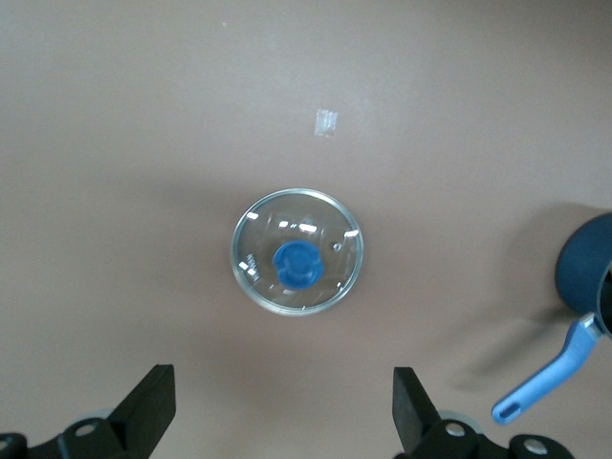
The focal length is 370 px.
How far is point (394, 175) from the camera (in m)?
0.471
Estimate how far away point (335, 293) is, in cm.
50.6
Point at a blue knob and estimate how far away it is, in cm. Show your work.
Pixel: (298, 263)
Edges: (291, 241), (306, 288)
Span in the image = sqrt((306 - 291)^2 + (288 - 241)^2) = 49 px
Real span ≈ 6.0 cm
Depth = focal length * real span / span in the image = 370 * 6.0 / 49 = 45.3 cm
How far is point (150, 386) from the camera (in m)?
0.130
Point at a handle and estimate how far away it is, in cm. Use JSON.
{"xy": [585, 332], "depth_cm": 45.5}
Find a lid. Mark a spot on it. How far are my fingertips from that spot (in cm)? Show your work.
Where the fingertips would meet: at (285, 373), depth ≈ 16.4 cm
Lid: at (298, 241), depth ≈ 44.3 cm
Forward = object depth - fingertip depth = 44.3 - 16.4 = 27.9 cm
Right of the fingertips ≈ -0.2 cm
Down from the fingertips ≈ -5.3 cm
Distance = sqrt(forward^2 + right^2 + down^2) = sqrt(27.9^2 + (-0.2)^2 + (-5.3)^2) = 28.4 cm
